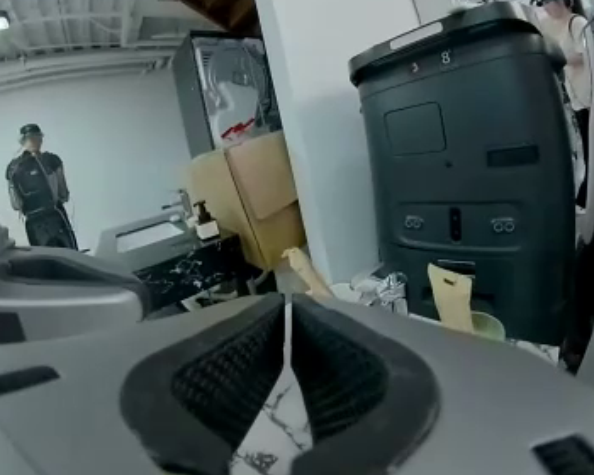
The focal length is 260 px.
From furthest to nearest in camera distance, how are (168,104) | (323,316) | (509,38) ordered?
(168,104) > (509,38) > (323,316)

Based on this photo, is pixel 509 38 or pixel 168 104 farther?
pixel 168 104

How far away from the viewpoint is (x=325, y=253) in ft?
3.018

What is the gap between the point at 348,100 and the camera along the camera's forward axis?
879 millimetres

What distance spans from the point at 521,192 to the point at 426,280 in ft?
1.174

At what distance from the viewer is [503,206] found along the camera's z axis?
50.2 cm

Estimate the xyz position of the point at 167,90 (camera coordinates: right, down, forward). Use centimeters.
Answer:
(-171.9, -183.0, 271.2)

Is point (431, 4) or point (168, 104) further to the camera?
point (168, 104)

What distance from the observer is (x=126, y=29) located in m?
1.632

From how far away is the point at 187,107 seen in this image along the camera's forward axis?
1.573 meters

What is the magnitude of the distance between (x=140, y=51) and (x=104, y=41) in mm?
524

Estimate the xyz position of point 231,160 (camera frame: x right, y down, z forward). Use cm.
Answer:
(-20.7, -23.6, 76.0)

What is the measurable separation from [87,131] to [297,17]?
9.798ft

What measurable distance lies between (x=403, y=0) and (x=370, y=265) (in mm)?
1672

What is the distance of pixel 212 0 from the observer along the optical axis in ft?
4.934

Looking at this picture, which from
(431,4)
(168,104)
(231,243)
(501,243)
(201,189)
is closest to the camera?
(501,243)

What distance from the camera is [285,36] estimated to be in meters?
0.663

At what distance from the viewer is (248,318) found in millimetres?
97

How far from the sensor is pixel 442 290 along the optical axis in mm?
241

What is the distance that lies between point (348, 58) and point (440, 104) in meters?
0.564

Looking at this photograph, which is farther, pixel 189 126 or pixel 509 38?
pixel 189 126

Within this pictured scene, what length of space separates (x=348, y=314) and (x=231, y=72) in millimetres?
1766

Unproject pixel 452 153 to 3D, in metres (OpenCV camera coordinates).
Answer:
(0.373, -0.181, 0.533)
